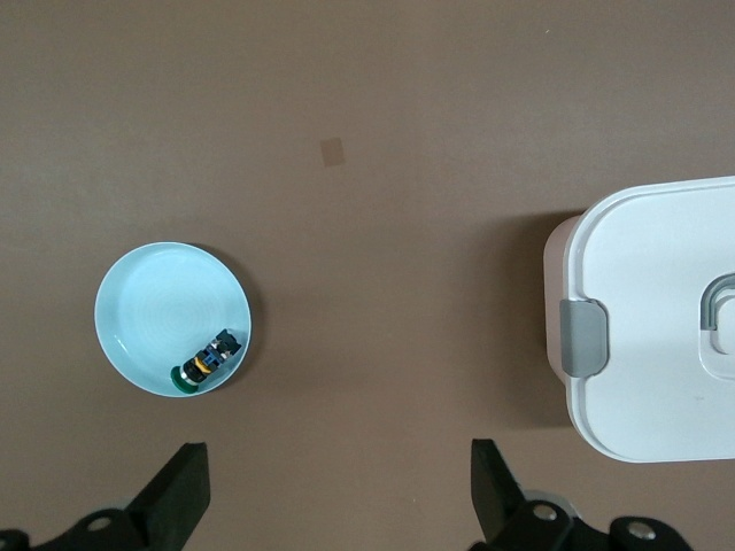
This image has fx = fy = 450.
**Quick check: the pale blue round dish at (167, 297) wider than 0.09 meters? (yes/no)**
Yes

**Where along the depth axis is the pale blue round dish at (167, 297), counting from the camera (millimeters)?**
531 millimeters

